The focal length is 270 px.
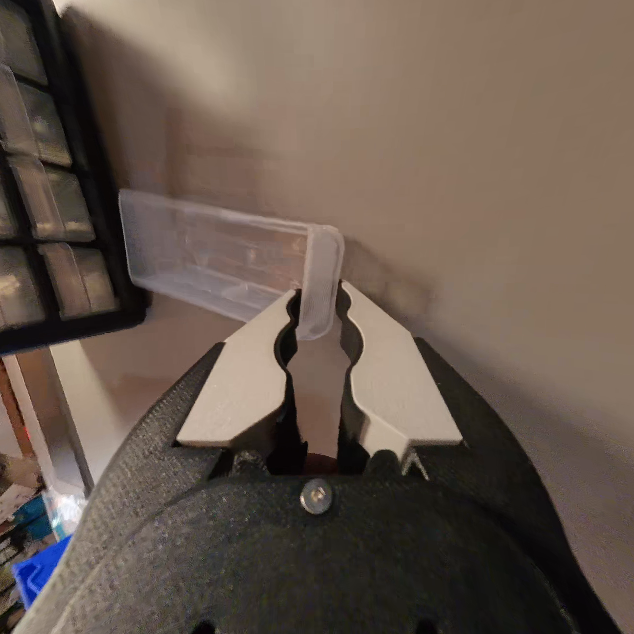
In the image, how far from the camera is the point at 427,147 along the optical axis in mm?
128

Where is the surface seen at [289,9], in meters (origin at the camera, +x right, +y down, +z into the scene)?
(-0.015, -0.163, 0.141)

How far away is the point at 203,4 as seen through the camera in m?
0.162

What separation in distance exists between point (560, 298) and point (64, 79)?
0.361m

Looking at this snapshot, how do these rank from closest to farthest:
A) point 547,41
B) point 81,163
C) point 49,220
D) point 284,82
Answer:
point 547,41
point 284,82
point 49,220
point 81,163

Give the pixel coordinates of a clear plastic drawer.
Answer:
(212, 254)

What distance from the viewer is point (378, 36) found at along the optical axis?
0.126m

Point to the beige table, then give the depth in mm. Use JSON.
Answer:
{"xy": [480, 171], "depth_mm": 121}

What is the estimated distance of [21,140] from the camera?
184 mm

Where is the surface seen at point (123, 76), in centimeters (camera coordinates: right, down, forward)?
(-14.7, -18.3, 20.2)

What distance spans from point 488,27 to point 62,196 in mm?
282

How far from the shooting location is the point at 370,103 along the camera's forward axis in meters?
0.134

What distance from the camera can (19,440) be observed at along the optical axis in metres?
1.176

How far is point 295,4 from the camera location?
0.139m

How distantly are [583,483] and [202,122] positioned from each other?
0.982 feet

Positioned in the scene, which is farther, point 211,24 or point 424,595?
point 211,24

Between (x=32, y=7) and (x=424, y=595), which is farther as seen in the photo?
(x=32, y=7)

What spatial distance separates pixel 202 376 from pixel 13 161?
0.236 meters

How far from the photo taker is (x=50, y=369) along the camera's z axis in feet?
1.213
